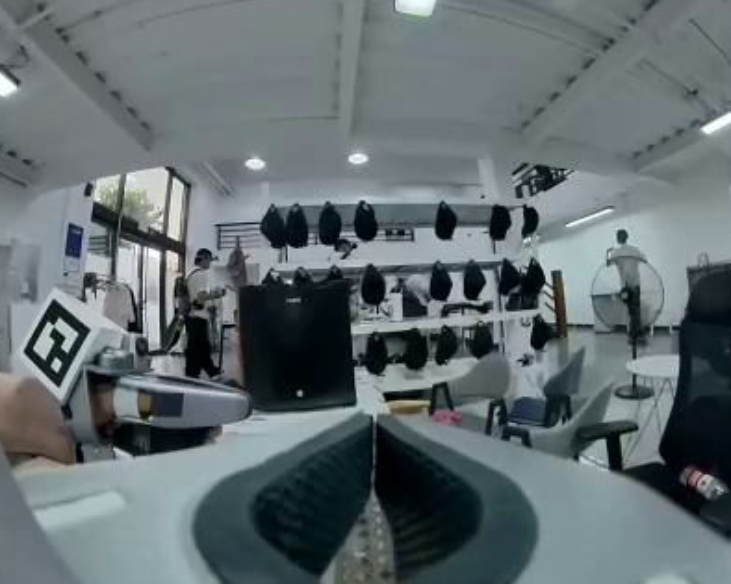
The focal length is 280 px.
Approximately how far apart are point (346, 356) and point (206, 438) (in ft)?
2.763

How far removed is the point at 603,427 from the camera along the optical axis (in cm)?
76.5

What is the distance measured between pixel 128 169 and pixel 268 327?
2861 millimetres

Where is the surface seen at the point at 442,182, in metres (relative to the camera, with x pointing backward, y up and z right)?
(-5.755, 2.417, 1.703)

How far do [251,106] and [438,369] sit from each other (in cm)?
270.4

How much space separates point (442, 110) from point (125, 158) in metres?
3.227

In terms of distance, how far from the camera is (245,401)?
21.3 cm

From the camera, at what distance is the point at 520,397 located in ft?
6.180

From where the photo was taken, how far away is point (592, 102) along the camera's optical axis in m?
1.917

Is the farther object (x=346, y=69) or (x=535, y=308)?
(x=535, y=308)

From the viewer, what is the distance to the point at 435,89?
203.6 cm

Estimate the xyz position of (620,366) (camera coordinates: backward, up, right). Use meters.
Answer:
(-2.893, -1.044, 3.397)

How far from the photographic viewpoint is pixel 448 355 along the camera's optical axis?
5.706ft

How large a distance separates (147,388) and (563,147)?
396.4cm

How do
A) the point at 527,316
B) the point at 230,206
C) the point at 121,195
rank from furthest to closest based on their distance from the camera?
the point at 230,206 > the point at 121,195 > the point at 527,316

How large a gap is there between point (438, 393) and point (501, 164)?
7.599ft

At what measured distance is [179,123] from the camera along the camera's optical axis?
2099 millimetres

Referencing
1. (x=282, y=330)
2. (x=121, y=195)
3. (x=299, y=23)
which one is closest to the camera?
(x=282, y=330)

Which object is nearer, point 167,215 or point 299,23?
point 299,23

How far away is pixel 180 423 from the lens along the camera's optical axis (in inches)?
7.06

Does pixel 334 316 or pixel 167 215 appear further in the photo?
pixel 167 215

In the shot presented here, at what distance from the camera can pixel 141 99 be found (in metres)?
1.670

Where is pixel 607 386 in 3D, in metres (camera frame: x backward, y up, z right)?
(-0.823, -0.368, 0.903)
